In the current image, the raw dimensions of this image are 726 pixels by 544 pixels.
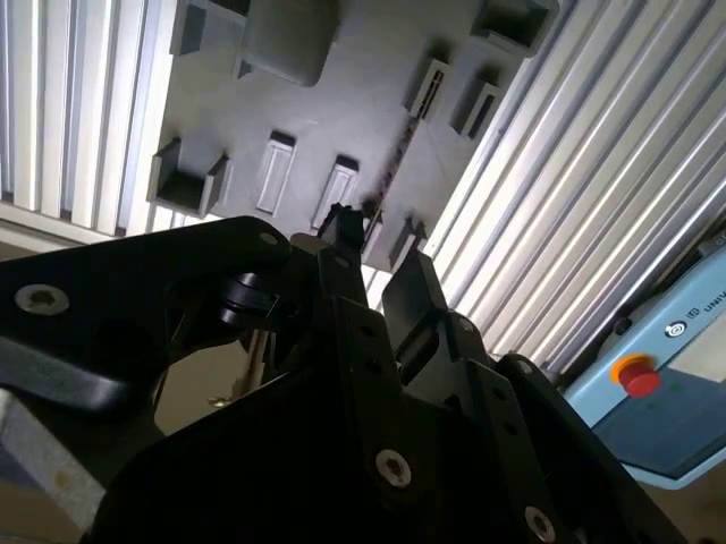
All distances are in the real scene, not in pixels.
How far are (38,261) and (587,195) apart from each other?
358mm

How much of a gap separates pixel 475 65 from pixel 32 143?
0.31 m

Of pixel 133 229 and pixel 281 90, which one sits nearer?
pixel 281 90

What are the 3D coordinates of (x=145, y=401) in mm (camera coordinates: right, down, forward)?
(-32, 19, 66)

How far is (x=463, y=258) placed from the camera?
369mm

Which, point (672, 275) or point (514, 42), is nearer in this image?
point (514, 42)

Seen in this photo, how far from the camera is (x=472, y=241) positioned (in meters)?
0.36

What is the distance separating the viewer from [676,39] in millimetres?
287

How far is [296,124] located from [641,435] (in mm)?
438

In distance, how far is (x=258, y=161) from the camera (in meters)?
0.31

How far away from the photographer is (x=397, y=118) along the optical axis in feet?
0.99

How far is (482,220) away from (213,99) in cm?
21.3

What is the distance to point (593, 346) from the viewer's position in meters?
0.42

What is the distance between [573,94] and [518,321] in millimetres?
194

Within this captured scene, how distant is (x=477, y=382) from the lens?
92 mm

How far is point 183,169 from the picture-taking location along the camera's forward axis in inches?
12.40

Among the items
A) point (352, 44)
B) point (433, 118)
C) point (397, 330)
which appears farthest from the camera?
point (433, 118)

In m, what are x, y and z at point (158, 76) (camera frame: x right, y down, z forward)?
(-0.132, -0.126, 0.288)

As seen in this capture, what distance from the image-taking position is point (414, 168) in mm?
319

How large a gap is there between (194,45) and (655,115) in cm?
31.0

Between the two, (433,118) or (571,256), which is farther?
(571,256)

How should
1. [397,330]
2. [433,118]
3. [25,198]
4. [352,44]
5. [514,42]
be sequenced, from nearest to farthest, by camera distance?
[397,330]
[514,42]
[352,44]
[433,118]
[25,198]

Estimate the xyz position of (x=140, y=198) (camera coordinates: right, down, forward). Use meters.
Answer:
(-0.165, -0.054, 0.333)
